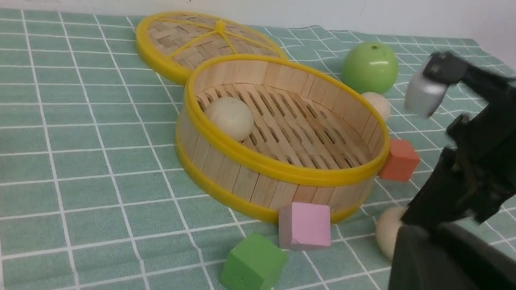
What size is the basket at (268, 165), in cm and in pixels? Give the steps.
Real size ≈ 19.4 cm
Edge pixels: (184, 104), (373, 179)
Size in pixels = √((373 - 184)² + (179 - 104)²) = 203 px
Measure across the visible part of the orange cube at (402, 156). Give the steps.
Real size ≈ 4.8 cm
Edge pixels: (394, 180), (408, 142)
Size in pixels = √((408 - 394)² + (180 - 142)²) = 40 px
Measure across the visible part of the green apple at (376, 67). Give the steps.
Real size ≈ 8.0 cm
Edge pixels: (341, 66), (398, 69)
Size in pixels = √((398 - 341)² + (69 - 66)²) = 57 px
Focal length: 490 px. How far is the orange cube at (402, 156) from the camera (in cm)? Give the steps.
Depth = focal length × real size / size in pixels = 490 × 4.8 / 40 = 58.8 cm
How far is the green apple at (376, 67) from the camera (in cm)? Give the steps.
Depth = focal length × real size / size in pixels = 490 × 8.0 / 57 = 68.8 cm
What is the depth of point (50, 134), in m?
0.47
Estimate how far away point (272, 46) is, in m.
0.73
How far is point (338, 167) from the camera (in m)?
0.51
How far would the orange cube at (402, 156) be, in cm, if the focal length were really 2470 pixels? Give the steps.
Depth = focal length × real size / size in pixels = 2470 × 4.8 / 40 = 296.4 cm
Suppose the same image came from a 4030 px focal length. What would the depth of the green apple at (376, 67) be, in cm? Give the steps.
Depth = focal length × real size / size in pixels = 4030 × 8.0 / 57 = 565.6 cm
